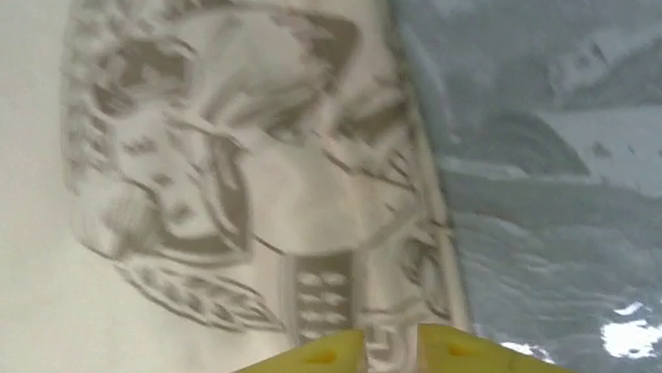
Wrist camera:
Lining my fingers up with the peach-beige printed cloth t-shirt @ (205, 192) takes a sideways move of 4.7 cm left.
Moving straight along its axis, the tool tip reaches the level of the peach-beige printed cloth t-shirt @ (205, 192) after 4.3 cm.
